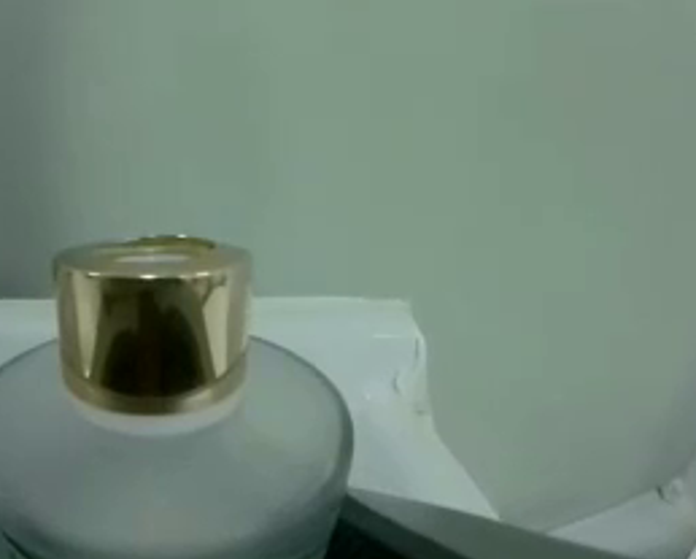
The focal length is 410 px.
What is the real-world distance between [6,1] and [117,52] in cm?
8.9

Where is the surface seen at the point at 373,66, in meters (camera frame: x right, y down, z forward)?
(0.025, -0.144, 0.279)

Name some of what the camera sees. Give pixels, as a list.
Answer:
- frosted glass bottle (157,490)

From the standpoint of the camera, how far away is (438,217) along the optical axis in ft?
1.074

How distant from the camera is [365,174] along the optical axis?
11.67 inches

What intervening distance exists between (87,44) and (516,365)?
43.6 centimetres

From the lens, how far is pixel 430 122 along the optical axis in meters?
0.305

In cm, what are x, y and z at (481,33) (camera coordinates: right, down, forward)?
(11.2, -17.8, 30.4)

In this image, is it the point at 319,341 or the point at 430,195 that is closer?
the point at 319,341

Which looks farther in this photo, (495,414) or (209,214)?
(495,414)

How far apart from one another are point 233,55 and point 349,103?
0.084m

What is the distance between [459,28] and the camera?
29.6 cm

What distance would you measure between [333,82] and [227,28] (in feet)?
0.256

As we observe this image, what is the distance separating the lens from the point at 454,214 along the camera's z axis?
33.2cm

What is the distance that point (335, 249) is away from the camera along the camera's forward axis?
30.3 cm

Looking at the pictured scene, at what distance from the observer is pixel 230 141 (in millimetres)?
256

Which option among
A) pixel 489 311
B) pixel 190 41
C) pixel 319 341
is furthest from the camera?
pixel 489 311

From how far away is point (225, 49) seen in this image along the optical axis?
0.239 m
